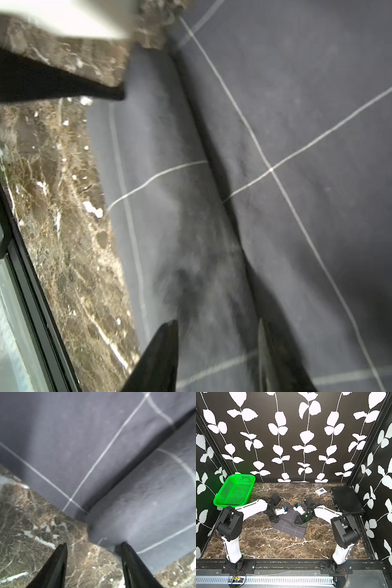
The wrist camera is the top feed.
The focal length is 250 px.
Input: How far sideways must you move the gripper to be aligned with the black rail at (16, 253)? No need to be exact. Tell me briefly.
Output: Approximately 28 cm to the left.
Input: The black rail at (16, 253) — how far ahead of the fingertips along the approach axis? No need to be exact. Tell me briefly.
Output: Roughly 21 cm.
